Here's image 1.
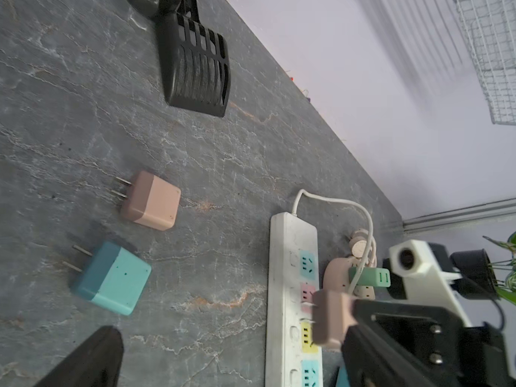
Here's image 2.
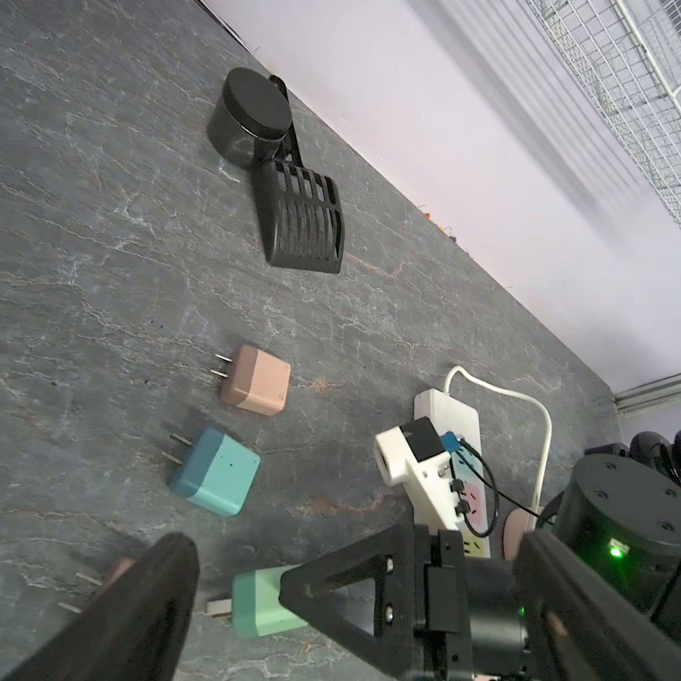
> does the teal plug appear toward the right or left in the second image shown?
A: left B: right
A
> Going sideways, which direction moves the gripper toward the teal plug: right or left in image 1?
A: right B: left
B
